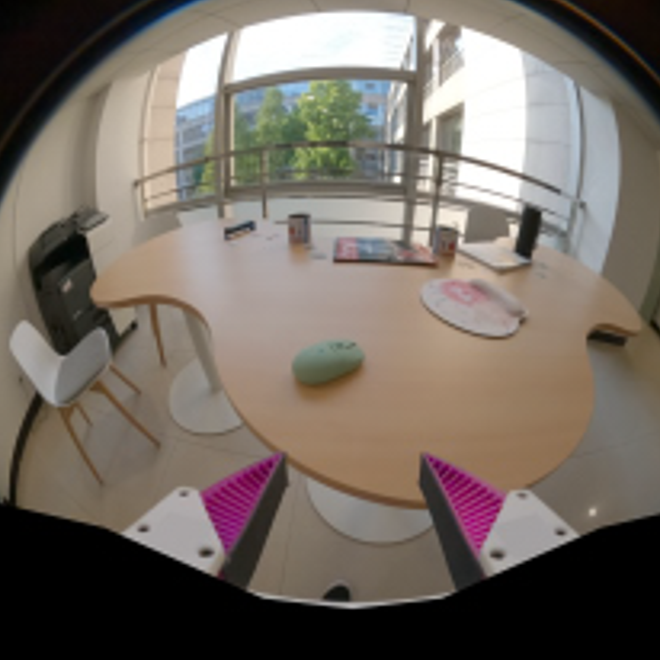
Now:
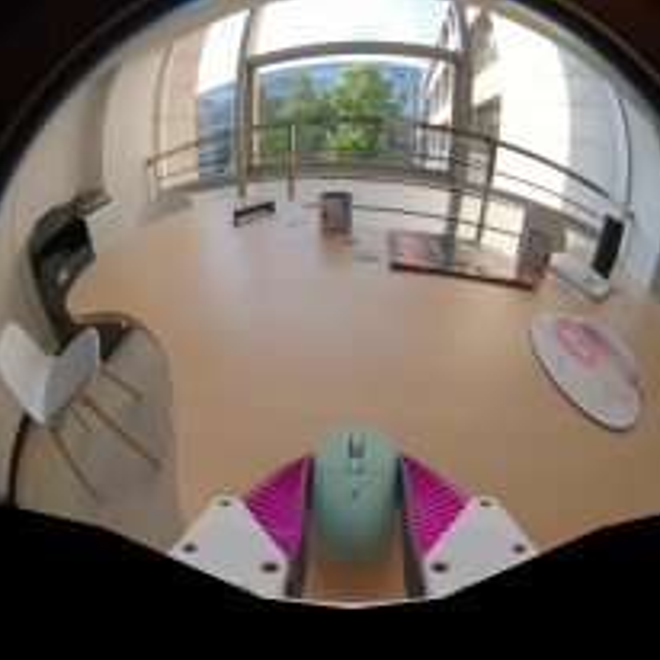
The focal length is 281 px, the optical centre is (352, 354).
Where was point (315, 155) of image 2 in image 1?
[286, 175]
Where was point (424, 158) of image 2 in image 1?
[380, 174]
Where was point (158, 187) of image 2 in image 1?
[144, 208]
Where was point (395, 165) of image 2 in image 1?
[356, 182]
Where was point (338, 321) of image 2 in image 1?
[299, 289]
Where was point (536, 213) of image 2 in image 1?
[478, 213]
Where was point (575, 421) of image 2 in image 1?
[443, 328]
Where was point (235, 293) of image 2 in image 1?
[237, 279]
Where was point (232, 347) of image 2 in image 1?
[240, 303]
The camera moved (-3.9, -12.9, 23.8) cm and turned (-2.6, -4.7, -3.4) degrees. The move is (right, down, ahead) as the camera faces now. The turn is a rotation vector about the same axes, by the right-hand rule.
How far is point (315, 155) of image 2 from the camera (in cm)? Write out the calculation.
Same point in image 1: (286, 175)
Lens distortion: too large to triangulate
Depth by eye ≈ 153.7 cm
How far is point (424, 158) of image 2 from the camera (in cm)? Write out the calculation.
Same point in image 1: (380, 174)
Lens distortion: too large to triangulate
Depth by eye ≈ 145.8 cm
